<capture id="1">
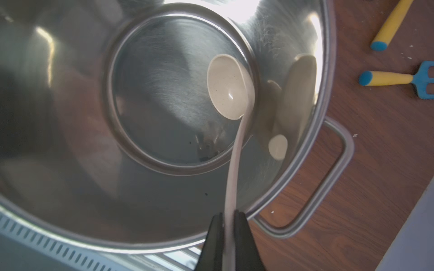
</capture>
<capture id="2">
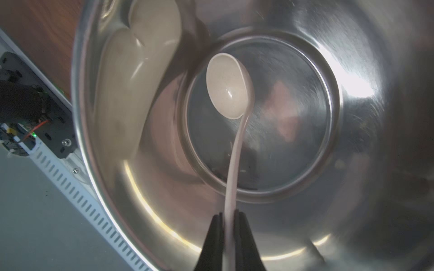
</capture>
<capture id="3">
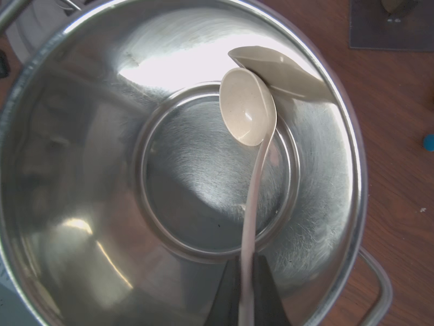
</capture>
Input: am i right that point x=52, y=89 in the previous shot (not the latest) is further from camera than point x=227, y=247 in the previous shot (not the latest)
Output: Yes
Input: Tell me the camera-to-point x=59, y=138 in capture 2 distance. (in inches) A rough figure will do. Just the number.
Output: 11
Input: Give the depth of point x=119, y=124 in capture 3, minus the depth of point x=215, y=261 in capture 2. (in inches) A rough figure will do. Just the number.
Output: 6
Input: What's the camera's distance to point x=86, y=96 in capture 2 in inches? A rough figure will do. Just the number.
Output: 4
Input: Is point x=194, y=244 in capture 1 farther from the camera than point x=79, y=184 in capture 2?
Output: No
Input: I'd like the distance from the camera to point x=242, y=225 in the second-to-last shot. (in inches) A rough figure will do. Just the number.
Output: 3
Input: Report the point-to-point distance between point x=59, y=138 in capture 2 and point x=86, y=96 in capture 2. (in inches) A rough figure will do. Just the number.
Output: 11
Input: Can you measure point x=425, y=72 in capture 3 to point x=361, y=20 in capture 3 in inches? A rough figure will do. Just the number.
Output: 5
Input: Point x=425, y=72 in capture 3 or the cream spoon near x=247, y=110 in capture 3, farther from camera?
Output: point x=425, y=72 in capture 3
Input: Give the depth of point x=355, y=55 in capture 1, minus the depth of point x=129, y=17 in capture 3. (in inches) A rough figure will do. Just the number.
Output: 6
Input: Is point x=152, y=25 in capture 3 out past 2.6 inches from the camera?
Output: Yes
